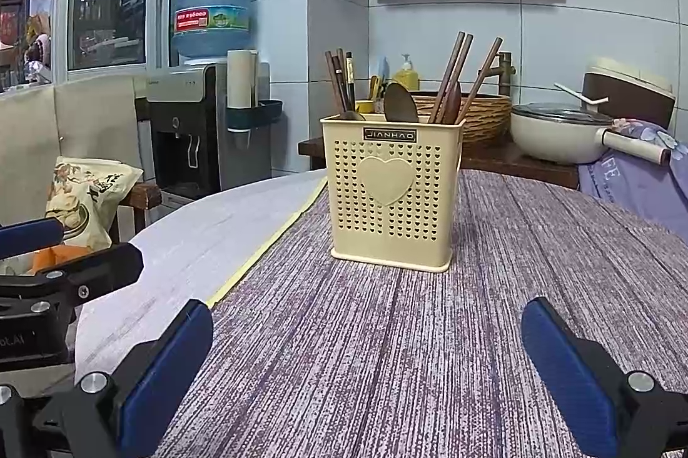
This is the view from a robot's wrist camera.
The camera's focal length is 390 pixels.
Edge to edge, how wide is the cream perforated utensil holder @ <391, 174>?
13.2 cm
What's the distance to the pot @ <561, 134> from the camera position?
81.1 cm
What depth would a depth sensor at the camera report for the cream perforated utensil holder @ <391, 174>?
37.8 cm
